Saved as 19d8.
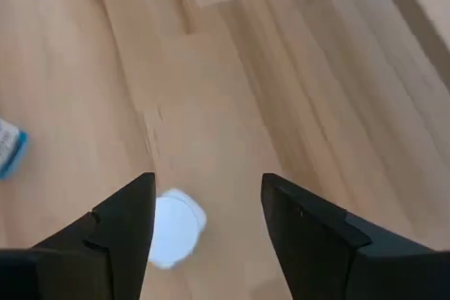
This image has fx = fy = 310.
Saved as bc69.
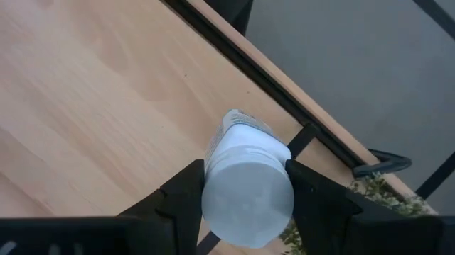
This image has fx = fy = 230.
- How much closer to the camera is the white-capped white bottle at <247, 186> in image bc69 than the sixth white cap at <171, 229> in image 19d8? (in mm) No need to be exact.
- 94 mm
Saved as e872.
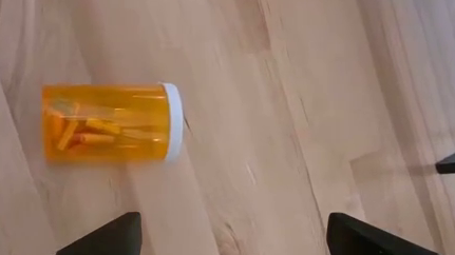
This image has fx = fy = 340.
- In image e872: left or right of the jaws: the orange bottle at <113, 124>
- left
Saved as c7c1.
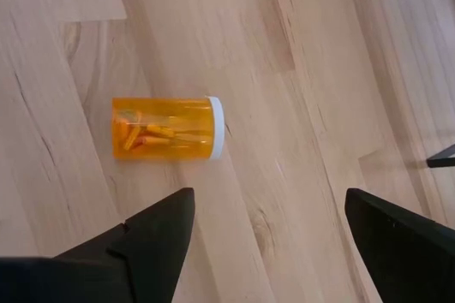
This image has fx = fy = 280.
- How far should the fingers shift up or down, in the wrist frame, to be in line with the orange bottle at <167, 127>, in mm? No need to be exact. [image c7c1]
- 6 mm up
